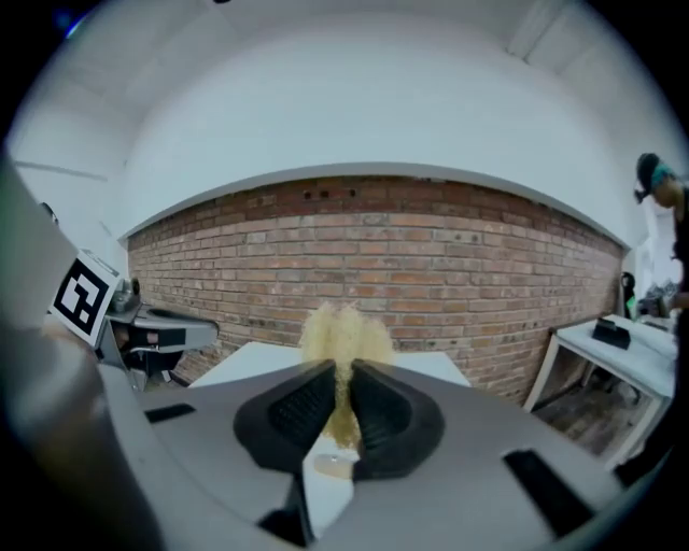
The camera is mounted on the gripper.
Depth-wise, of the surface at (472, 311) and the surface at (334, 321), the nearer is the surface at (334, 321).
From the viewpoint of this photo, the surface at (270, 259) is 69.9 centimeters away.
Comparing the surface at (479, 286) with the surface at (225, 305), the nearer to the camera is the surface at (479, 286).
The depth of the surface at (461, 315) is 62.2 centimeters.
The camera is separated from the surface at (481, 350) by 62.1 centimeters.
